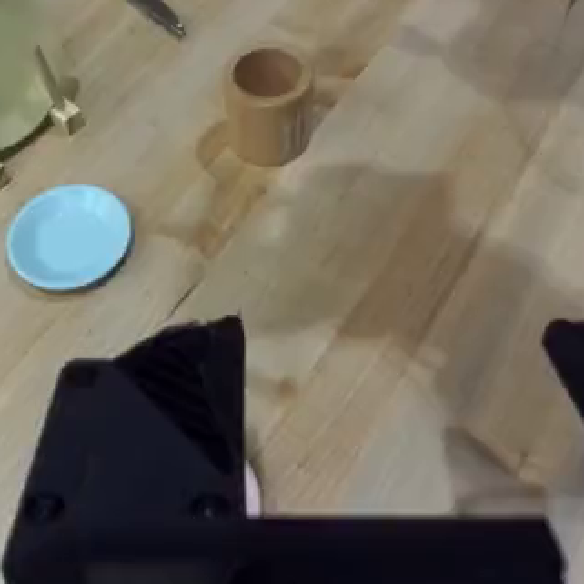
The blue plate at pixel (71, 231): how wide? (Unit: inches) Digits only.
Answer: 3.1
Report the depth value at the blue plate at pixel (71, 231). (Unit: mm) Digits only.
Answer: 433
